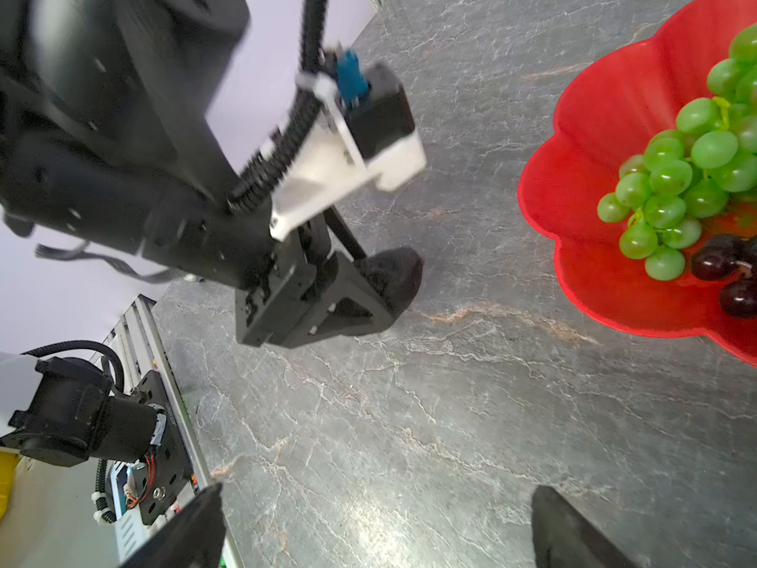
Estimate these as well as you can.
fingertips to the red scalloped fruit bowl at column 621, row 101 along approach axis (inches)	9.3
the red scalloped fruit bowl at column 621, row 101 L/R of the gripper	right
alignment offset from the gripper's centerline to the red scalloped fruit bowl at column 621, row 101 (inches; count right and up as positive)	7.4, 3.7
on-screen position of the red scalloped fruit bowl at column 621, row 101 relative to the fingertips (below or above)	above
